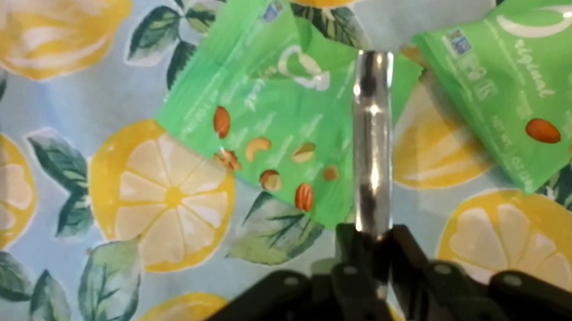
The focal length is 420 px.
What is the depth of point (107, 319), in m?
0.221
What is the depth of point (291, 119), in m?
0.189
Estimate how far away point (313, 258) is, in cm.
21.1
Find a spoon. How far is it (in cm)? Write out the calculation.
Pixel: (372, 145)
Endpoints: (371, 244), (373, 51)
Size in pixels = √((373 - 371)² + (244 - 51)²) = 193 px
Actual size ≈ 7.3 cm
Depth = focal length · actual size / size in pixels = 420 · 7.3 / 193 = 15.9 cm
